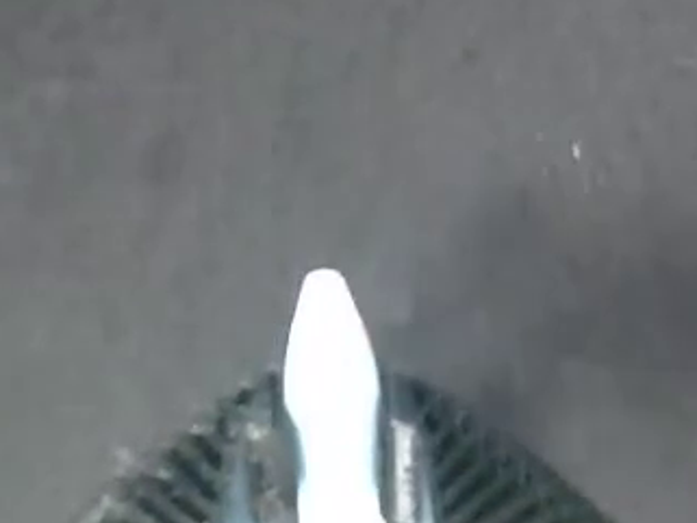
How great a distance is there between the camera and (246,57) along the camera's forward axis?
0.425 feet

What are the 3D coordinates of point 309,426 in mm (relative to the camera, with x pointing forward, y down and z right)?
(126, 21, -5)

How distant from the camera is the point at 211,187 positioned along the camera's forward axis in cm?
13.9

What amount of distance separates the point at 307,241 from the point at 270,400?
2.7 cm

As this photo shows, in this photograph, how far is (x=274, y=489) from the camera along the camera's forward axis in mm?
120

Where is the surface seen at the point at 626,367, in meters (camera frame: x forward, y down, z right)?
(0.146, 0.016, 0.042)

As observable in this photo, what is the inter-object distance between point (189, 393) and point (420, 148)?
56 mm

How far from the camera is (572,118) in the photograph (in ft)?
0.421

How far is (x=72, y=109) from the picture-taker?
0.136m

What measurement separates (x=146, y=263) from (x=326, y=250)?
1.06 inches

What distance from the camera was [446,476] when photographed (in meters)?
0.109

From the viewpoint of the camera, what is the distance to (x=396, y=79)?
0.128m

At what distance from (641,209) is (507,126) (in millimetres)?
22

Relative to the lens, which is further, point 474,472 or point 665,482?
point 665,482

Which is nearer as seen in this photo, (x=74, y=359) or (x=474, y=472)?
(x=474, y=472)

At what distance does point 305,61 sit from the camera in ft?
0.421

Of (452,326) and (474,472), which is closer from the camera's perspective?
(474,472)

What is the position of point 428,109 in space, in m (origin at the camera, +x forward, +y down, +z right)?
(0.130, -0.020, 0.011)

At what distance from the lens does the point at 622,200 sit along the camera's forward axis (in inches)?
5.24

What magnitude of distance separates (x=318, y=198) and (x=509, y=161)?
0.089 ft

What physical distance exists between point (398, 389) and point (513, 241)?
0.028 meters
